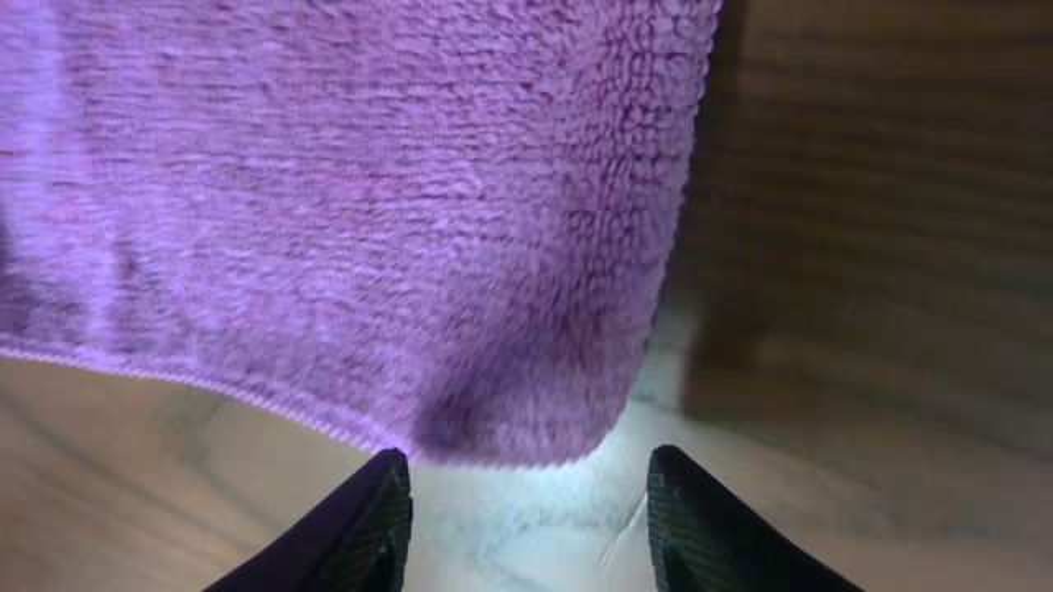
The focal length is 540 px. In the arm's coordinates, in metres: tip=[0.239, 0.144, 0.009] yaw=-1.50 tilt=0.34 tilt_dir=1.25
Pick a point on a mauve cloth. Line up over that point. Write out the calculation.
Mauve cloth: at (341, 189)
Going straight down, the gripper lands at: (548, 435)
Gap right in the image: about -0.047 m
Gap up in the image: about 0.049 m
Image right, in the arm's axes = (cos(yaw), sin(yaw)) = (cos(-1.50), sin(-1.50)) = (0.071, -0.997)
Image up, in the arm's axes = (-sin(yaw), cos(yaw)) = (0.997, 0.071)
Move = gap right * image right + gap up * image up = -0.047 * (0.071, -0.997) + 0.049 * (0.997, 0.071) = (0.046, 0.050) m
Goal = tip + move = (0.239, 0.144) + (0.046, 0.050) = (0.285, 0.194) m
Length of the move = sqrt(0.046^2 + 0.050^2) = 0.068 m
Lined up before the move (within 0.02 m)? 0.068 >= 0.02, so no
